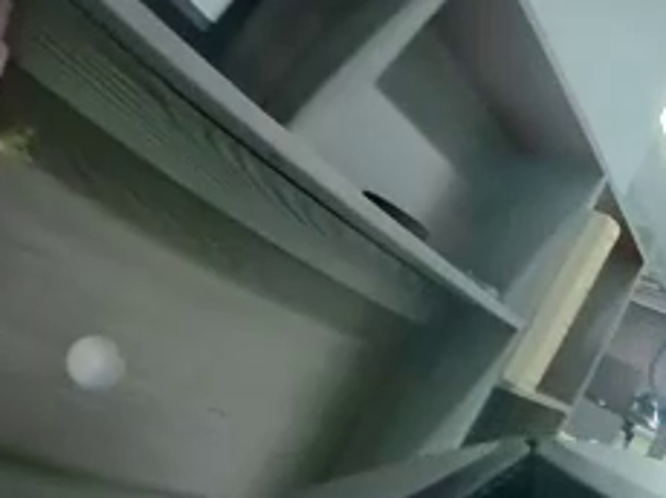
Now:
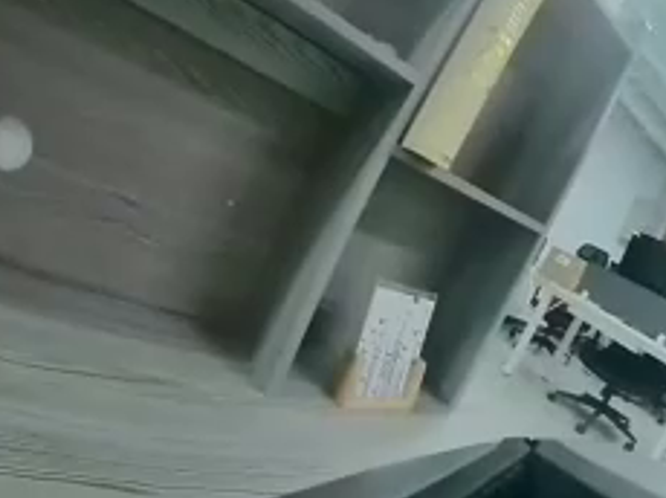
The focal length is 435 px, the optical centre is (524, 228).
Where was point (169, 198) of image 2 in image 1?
[265, 408]
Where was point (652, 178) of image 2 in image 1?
hidden
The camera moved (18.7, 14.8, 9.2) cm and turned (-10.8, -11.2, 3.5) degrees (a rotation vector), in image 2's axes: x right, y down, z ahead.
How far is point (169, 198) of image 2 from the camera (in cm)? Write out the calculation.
In image 1: (265, 408)
Lens distortion: too large to triangulate
Depth ≈ 37.0 cm
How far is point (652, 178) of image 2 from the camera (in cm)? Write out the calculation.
In image 1: hidden, so can't triangulate
Depth ≈ 524.3 cm
